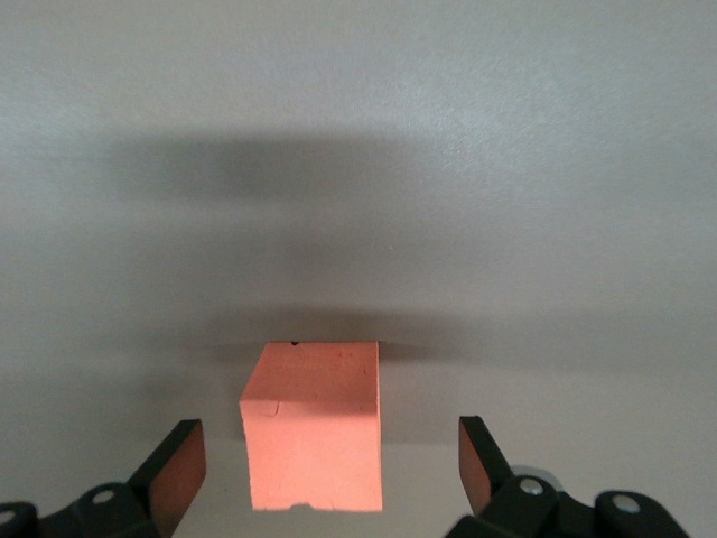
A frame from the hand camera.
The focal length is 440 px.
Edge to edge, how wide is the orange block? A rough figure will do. 2 inches.
